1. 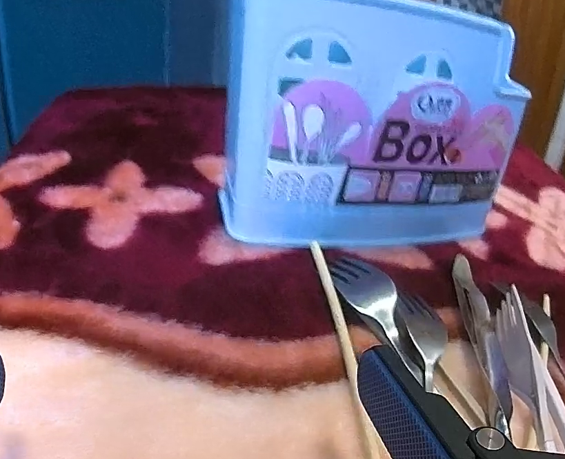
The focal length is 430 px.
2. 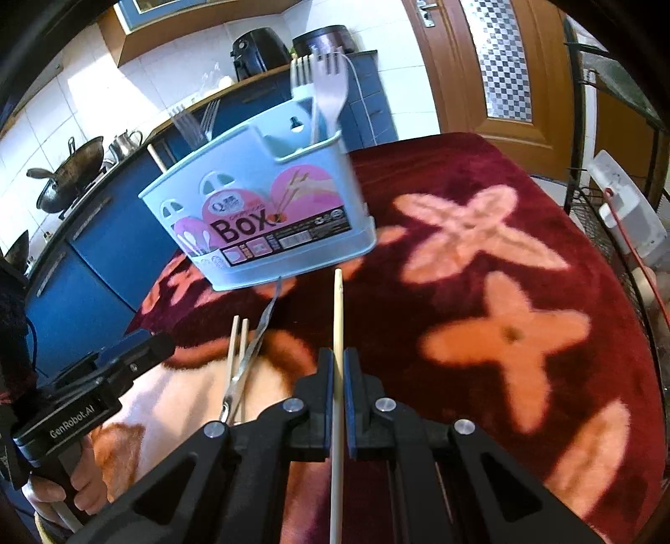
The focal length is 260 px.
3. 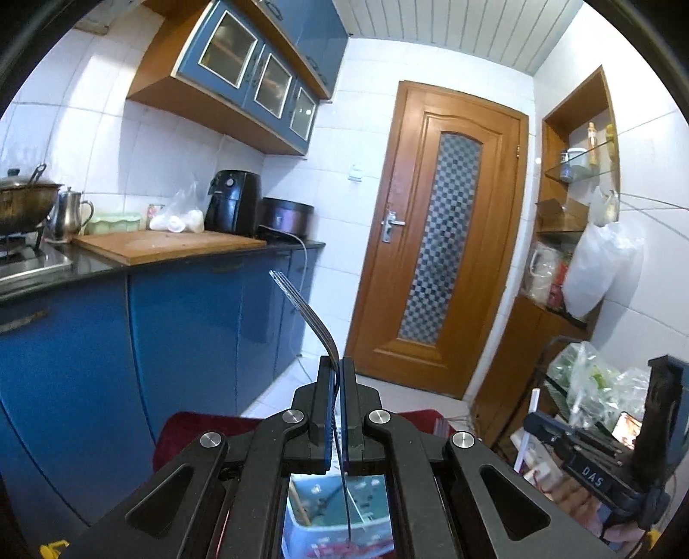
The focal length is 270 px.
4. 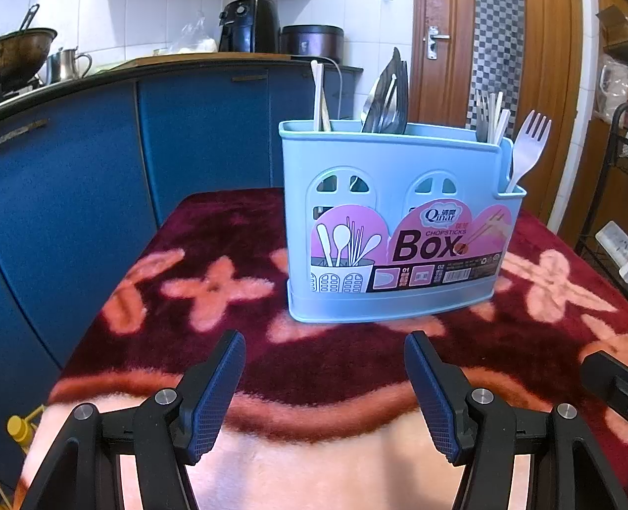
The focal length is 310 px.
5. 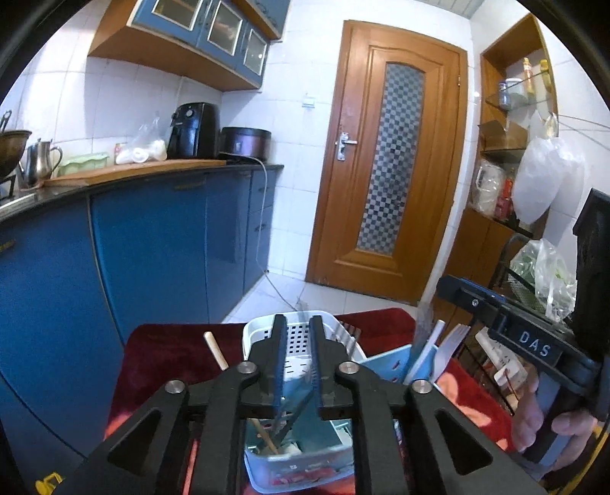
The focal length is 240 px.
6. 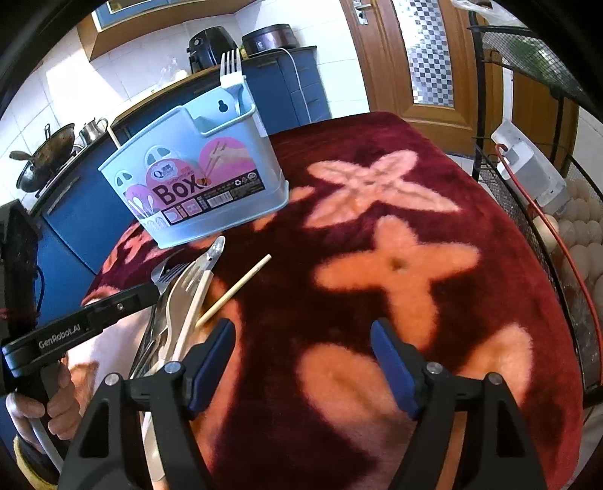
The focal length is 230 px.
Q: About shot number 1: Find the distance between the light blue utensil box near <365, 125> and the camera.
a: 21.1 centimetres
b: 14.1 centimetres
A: a
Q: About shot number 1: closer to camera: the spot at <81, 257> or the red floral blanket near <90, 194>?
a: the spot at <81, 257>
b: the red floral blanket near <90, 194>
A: a
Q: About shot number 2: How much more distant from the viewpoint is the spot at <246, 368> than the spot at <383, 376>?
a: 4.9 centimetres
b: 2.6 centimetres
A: b
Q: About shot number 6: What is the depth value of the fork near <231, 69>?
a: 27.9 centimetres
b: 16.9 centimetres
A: b
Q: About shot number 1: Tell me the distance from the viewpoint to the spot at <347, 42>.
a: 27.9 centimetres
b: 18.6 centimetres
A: b
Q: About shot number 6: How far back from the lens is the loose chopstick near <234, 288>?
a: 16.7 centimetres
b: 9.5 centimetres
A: a
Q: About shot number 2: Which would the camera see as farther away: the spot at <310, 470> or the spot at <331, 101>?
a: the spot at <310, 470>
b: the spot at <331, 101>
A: b
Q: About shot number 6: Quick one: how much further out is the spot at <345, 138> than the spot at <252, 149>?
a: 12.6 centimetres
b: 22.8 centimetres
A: a
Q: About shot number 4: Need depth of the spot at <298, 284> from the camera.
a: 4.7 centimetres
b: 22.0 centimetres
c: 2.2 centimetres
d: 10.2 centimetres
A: b
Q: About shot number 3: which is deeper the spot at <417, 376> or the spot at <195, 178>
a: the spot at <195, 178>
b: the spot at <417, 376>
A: b
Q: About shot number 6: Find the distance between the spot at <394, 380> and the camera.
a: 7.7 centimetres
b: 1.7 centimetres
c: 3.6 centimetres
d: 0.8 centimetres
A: a
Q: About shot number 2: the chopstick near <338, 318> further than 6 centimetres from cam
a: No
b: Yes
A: b
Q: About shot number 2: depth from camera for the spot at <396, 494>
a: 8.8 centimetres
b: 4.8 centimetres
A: b
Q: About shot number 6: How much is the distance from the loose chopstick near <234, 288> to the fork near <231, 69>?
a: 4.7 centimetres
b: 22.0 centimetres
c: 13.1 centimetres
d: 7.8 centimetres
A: b
